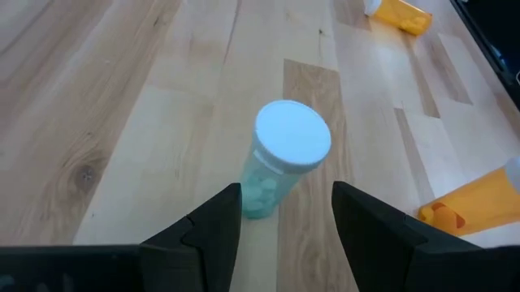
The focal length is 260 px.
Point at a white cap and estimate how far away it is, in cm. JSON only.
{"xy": [291, 135], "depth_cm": 8.4}
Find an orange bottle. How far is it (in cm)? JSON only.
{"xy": [479, 207], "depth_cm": 12.2}
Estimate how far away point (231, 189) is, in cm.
9.7
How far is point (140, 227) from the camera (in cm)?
11.6
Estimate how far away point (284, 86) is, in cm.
18.7
